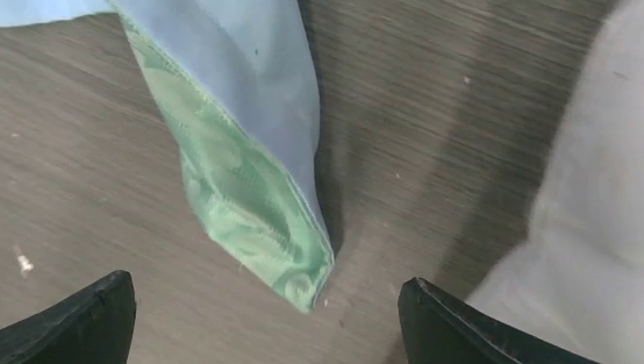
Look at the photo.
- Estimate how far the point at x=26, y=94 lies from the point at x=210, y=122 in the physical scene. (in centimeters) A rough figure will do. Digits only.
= 14
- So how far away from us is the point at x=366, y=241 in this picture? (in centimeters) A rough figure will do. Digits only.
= 26
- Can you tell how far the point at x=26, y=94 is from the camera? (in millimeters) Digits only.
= 282
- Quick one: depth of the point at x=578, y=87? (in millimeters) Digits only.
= 160
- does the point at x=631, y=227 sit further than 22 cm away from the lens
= no
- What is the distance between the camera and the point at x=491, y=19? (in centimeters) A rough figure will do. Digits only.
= 23
